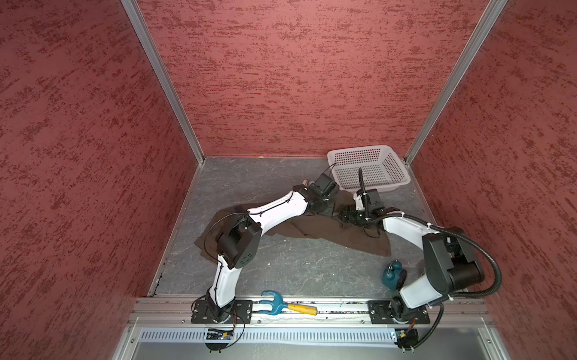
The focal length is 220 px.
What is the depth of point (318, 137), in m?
1.153
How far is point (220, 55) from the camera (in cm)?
84.2
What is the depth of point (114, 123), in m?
0.675
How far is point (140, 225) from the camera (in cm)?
78.9
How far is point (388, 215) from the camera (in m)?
0.656
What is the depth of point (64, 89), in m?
0.526
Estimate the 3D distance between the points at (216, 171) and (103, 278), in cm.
65.1
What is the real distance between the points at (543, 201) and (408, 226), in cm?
38.4
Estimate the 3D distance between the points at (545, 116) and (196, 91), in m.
1.201
